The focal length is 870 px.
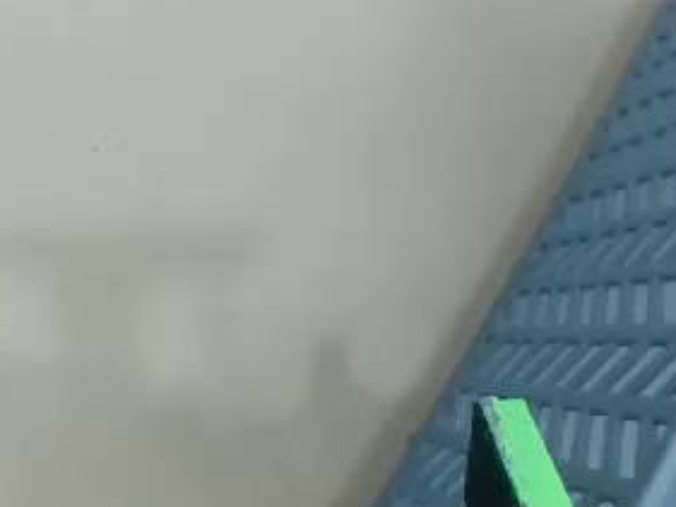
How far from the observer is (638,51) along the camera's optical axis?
0.976 feet

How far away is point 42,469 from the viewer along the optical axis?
0.775 feet

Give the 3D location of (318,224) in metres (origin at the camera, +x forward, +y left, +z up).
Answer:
(0.263, 0.006, 0.009)

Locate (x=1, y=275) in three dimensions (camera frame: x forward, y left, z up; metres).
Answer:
(0.236, 0.095, -0.006)

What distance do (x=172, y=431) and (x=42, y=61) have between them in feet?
0.378

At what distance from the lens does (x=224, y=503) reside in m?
0.250

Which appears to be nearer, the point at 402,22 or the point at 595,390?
the point at 595,390

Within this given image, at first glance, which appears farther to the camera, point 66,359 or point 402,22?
point 402,22

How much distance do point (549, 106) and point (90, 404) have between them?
0.176m

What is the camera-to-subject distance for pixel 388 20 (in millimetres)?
274

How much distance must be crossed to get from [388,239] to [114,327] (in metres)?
0.087

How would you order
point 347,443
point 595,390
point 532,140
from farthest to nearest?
point 532,140
point 347,443
point 595,390

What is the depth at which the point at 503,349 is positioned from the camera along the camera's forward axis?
251 millimetres

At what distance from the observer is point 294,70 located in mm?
264

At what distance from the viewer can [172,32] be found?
25.5cm

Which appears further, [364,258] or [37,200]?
[364,258]

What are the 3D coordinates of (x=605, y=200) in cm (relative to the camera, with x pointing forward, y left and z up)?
(24.8, -7.8, 1.5)

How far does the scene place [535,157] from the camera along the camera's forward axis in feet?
0.938

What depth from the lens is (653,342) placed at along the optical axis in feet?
0.588

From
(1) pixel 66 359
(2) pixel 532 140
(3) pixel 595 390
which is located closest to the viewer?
(3) pixel 595 390

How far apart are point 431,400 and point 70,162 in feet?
0.430

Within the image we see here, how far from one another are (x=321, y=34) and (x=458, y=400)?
0.119m
